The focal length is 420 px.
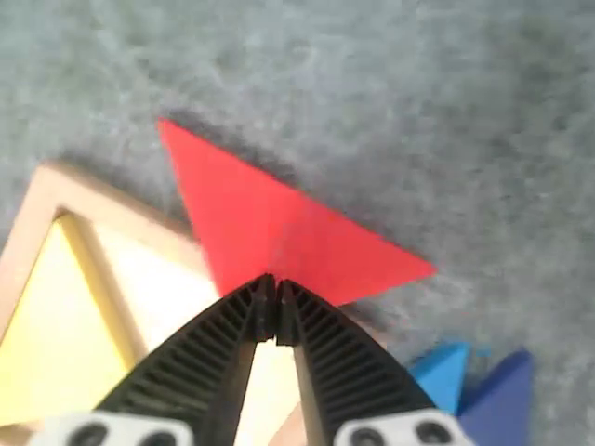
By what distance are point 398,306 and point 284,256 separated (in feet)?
0.144

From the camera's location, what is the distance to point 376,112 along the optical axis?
0.125m

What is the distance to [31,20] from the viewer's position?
4.72 inches

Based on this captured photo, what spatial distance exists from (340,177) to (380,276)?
3.5 centimetres

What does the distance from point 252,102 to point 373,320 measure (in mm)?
84

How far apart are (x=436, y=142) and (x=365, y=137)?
0.021 metres

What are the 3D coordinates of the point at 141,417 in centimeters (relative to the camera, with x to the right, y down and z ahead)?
(-2.7, 3.6, 7.5)

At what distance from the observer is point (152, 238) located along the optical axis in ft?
0.440

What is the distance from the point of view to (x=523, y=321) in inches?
5.78

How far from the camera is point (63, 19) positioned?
0.392 ft

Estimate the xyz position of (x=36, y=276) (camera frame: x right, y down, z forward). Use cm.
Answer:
(-8.4, 1.9, 14.0)

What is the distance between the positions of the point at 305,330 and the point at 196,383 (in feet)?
0.098

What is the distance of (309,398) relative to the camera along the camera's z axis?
9.1cm

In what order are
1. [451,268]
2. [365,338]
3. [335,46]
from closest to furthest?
[365,338] → [335,46] → [451,268]

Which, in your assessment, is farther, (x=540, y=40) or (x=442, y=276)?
(x=442, y=276)

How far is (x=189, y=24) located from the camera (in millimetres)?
119

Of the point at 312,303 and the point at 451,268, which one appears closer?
the point at 312,303

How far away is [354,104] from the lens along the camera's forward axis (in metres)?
0.125

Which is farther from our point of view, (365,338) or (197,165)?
(197,165)

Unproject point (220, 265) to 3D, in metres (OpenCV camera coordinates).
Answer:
(-0.023, 0.015, 0.136)

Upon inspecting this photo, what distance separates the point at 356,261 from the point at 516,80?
0.071m

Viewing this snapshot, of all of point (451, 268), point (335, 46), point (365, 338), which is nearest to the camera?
point (365, 338)

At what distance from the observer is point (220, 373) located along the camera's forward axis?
0.291 ft
